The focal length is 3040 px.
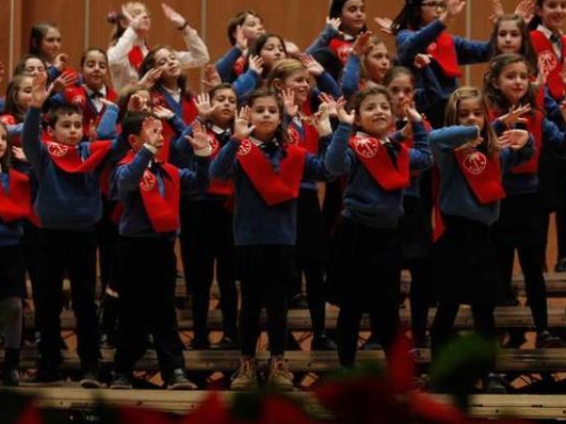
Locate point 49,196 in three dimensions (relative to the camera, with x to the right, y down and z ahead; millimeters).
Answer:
(-952, -63, 12407)

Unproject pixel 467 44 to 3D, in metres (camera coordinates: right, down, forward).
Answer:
(0.90, -0.82, 14.78)

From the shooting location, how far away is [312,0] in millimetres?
19996

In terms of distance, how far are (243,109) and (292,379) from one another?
108 centimetres

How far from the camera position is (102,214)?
44.9 feet

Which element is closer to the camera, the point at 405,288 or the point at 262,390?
the point at 262,390

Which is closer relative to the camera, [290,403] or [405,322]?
[290,403]

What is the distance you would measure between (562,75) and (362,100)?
1032 millimetres

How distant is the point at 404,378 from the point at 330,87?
40.7ft

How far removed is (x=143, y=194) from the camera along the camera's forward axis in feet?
39.7

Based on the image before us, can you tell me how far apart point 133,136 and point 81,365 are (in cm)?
96

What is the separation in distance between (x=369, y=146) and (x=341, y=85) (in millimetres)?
2438

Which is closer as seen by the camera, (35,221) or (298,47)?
(35,221)

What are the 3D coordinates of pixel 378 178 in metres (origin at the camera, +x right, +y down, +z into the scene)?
(0.37, -0.13, 11.62)

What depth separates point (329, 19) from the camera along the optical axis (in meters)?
15.1

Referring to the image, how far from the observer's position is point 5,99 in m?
14.9

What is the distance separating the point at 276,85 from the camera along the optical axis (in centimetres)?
1327

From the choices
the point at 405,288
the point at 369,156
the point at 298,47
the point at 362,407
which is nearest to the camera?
the point at 362,407

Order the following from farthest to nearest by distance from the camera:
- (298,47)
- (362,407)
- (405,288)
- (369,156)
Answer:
1. (298,47)
2. (405,288)
3. (369,156)
4. (362,407)

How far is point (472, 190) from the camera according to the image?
37.8 ft

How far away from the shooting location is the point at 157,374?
14.4 metres

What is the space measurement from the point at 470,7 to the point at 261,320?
16.1ft

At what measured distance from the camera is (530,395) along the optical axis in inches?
386
